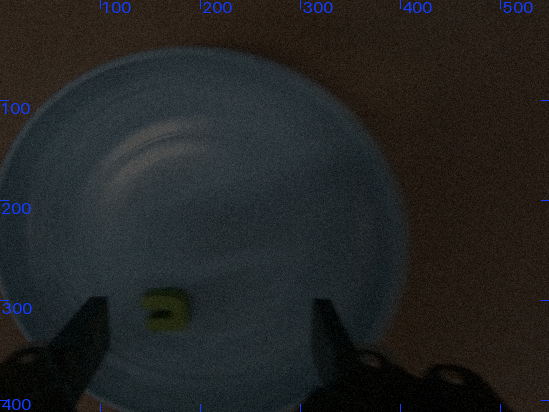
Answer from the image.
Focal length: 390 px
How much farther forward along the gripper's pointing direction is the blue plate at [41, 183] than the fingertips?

3.5 cm

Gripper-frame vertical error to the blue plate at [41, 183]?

Up 5.6 cm

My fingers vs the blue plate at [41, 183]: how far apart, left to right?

Left 8.7 cm

